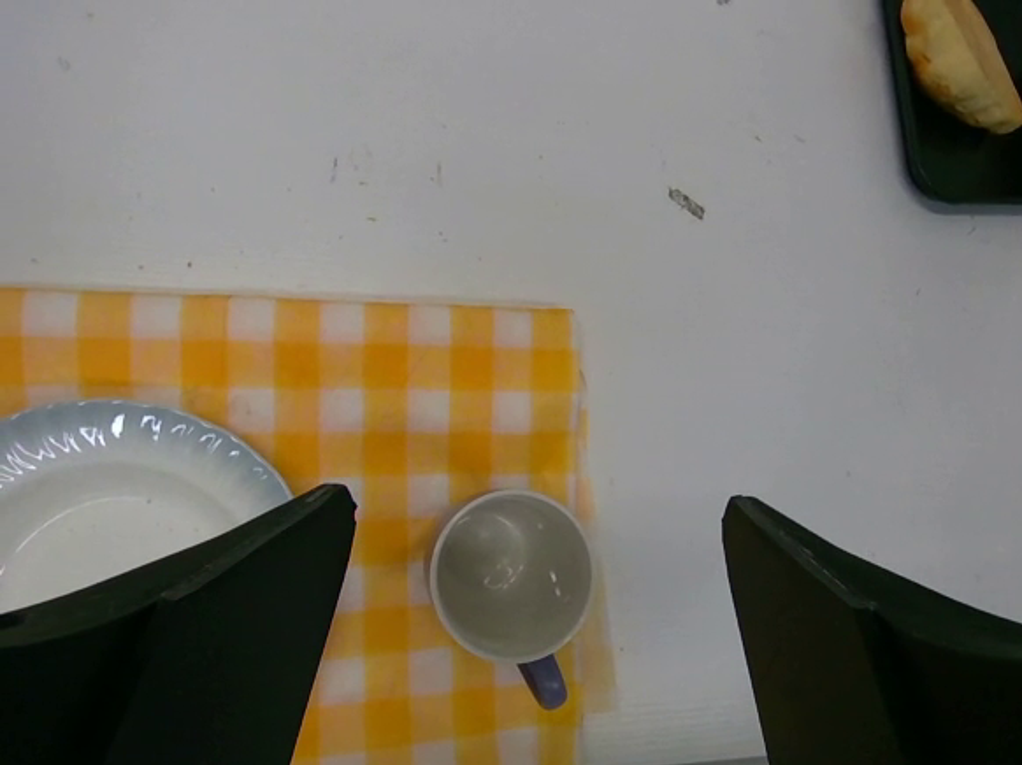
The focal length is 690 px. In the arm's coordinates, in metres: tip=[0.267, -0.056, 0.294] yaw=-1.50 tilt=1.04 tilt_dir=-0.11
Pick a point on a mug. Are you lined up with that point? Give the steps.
Mug: pixel (510, 578)
Going straight down, the gripper lands at: (419, 514)
Gap right in the image ≈ 0.050 m
Gap up in the image ≈ -0.036 m
Image right, in the arm's axes = (cos(yaw), sin(yaw)) = (cos(-1.50), sin(-1.50)) = (0.071, -0.997)
Image up, in the arm's axes = (-sin(yaw), cos(yaw)) = (0.997, 0.071)
Move = gap right × image right + gap up × image up = 0.050 × (0.071, -0.997) + (-0.036) × (0.997, 0.071) = (-0.032, -0.052) m
Target = tip + move = (0.267, -0.056) + (-0.032, -0.052) = (0.235, -0.108) m
Distance to move = √((-0.032)² + (-0.052)²) = 0.061 m
Lined up (within 0.02 m)? 0.061 ≥ 0.02, so no
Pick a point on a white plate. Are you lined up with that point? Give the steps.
White plate: pixel (111, 483)
Going straight down, the gripper lands at: (419, 514)
Gap right in the image ≈ -0.160 m
Gap up in the image ≈ 0.014 m
Image right, in the arm's axes = (cos(yaw), sin(yaw)) = (cos(-1.50), sin(-1.50)) = (0.071, -0.997)
Image up, in the arm's axes = (-sin(yaw), cos(yaw)) = (0.997, 0.071)
Move = gap right × image right + gap up × image up = -0.160 × (0.071, -0.997) + 0.014 × (0.997, 0.071) = (0.003, 0.161) m
Target = tip + move = (0.267, -0.056) + (0.003, 0.161) = (0.270, 0.105) m
Distance to move = √(0.003² + 0.161²) = 0.161 m
Lined up (within 0.02 m)? 0.161 ≥ 0.02, so no
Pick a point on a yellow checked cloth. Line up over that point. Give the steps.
Yellow checked cloth: pixel (418, 404)
Going straight down, the gripper lands at: (419, 514)
Gap right in the image ≈ -0.003 m
Gap up in the image ≈ 0.064 m
Image right, in the arm's axes = (cos(yaw), sin(yaw)) = (cos(-1.50), sin(-1.50)) = (0.071, -0.997)
Image up, in the arm's axes = (-sin(yaw), cos(yaw)) = (0.997, 0.071)
Move = gap right × image right + gap up × image up = -0.003 × (0.071, -0.997) + 0.064 × (0.997, 0.071) = (0.064, 0.008) m
Target = tip + move = (0.267, -0.056) + (0.064, 0.008) = (0.331, -0.048) m
Distance to move = √(0.064² + 0.008²) = 0.064 m
Lined up to begin with (within 0.02 m)? 0.064 ≥ 0.02, so no
